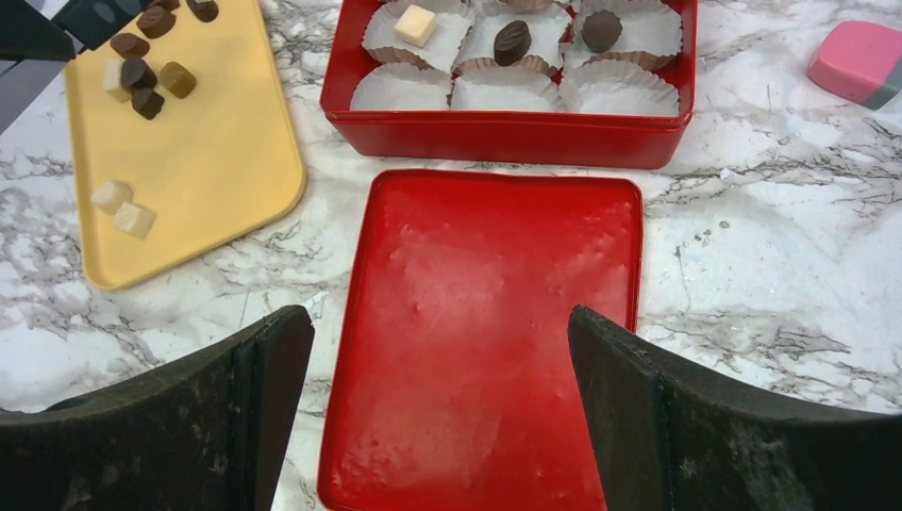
If a spotlight sweeping sideways lit the pink eraser at 856,63 first and then the cream cube at 136,217, which way was it moving, left or right?

left

If the cream cube at 136,217 had been mistakenly moved to exactly where the pink eraser at 856,63 is, which way would it need to go back in the image, right or left?

left

Which side of the frame should the arm head for if it wants to avoid the tray at 207,164: right or left?

right

